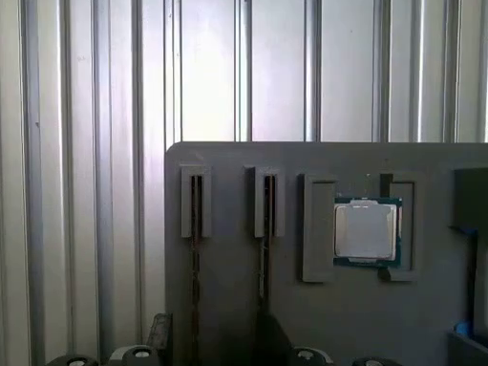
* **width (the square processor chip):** 3 cm.
